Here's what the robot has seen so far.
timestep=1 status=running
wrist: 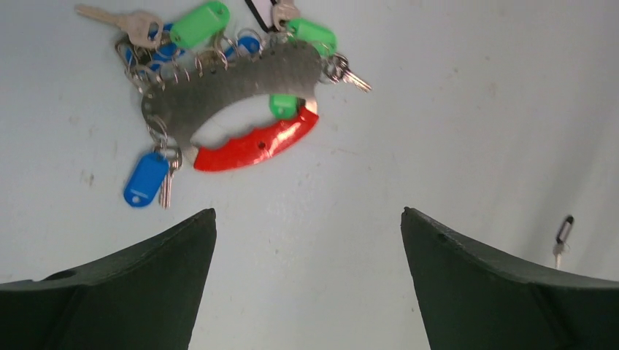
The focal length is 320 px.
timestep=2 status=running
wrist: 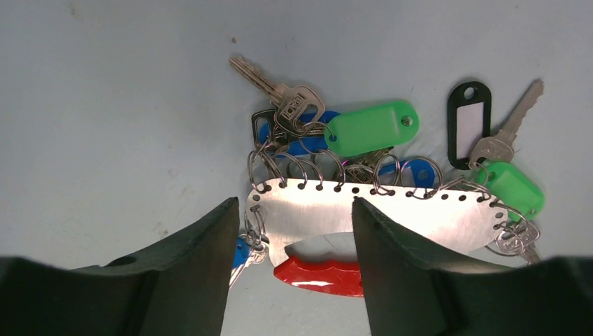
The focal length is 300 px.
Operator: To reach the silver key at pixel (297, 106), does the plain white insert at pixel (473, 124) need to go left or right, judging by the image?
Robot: left
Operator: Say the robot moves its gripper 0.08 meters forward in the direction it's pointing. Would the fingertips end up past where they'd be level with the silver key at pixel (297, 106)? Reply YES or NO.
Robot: YES.
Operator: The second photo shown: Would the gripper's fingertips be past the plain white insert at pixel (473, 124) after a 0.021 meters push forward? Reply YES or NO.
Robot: NO.
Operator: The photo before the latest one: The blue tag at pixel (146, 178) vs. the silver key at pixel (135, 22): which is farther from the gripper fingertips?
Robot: silver key
